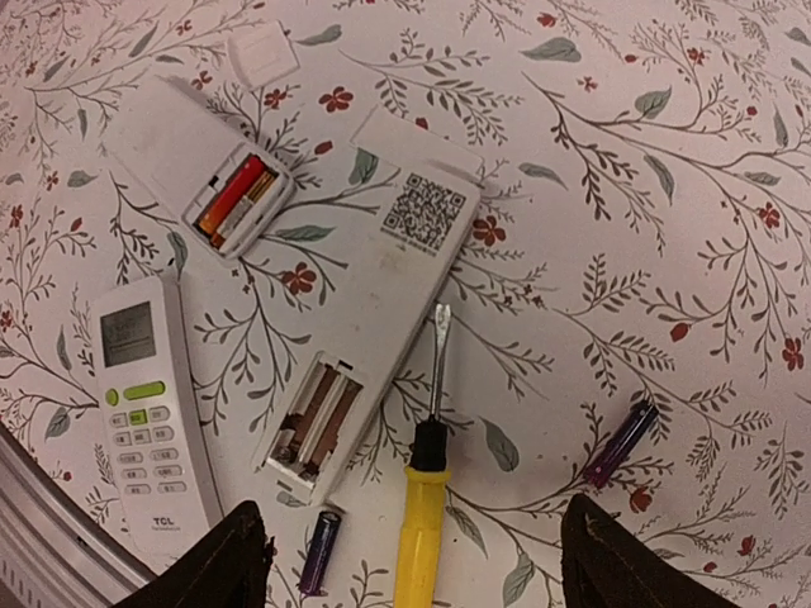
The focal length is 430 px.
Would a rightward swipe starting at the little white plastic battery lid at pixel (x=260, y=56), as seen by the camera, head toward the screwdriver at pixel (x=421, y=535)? yes
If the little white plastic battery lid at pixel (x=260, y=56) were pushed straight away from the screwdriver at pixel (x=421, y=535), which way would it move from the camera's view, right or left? left
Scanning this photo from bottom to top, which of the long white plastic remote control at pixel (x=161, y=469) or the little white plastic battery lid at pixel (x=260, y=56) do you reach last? the little white plastic battery lid
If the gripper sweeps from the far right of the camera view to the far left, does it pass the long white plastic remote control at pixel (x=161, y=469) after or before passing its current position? after
